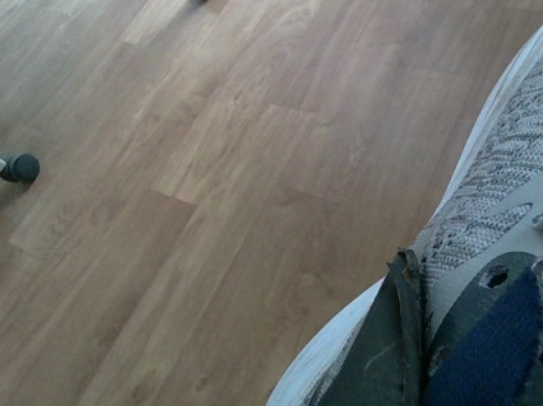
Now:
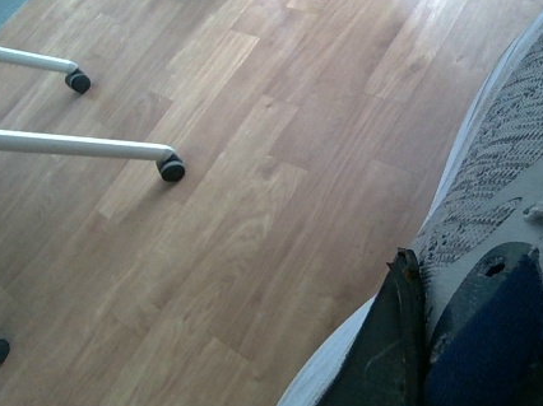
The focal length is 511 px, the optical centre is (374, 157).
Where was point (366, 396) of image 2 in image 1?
on the gripper
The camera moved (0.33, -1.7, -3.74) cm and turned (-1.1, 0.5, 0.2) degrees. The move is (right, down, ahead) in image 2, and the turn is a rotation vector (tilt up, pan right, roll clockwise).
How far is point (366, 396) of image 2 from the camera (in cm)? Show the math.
Same point in image 1: it moves with the camera, so can't triangulate
Depth ≈ 6.2 cm
